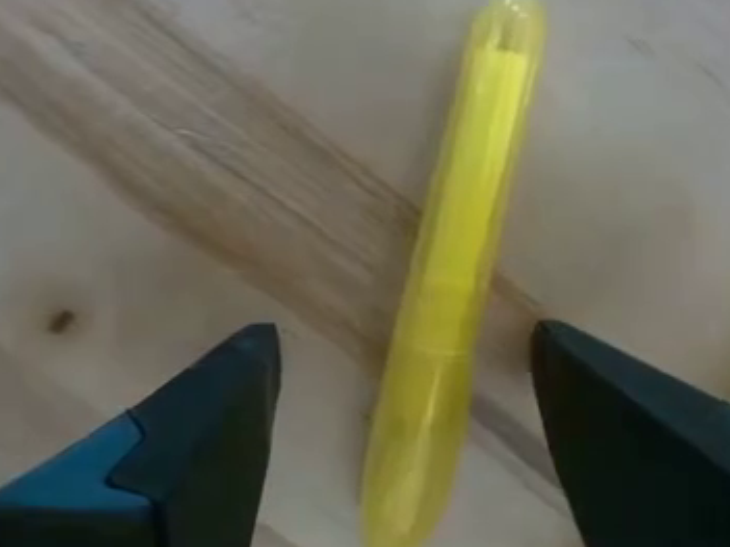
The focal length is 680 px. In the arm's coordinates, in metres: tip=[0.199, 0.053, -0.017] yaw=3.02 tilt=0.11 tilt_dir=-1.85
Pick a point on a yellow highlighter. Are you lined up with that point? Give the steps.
Yellow highlighter: at (419, 435)
Where the gripper would land: (416, 357)
Offset right in the image ≈ 0.000 m
Offset up in the image ≈ -0.010 m
Image right, in the arm's axes = (cos(yaw), sin(yaw)) = (cos(3.02), sin(3.02)) = (-0.993, 0.121)
Image up, in the arm's axes = (-sin(yaw), cos(yaw)) = (-0.121, -0.993)
Move = offset right · image right + offset up · image up = 0.000 · (-0.993, 0.121) + (-0.010) · (-0.121, -0.993) = (0.001, 0.010) m
Target = tip + move = (0.199, 0.053) + (0.001, 0.010) = (0.200, 0.063) m
Distance to move = √(0.001² + 0.010²) = 0.010 m
Lined up (within 0.02 m)? 0.010 < 0.02, so yes
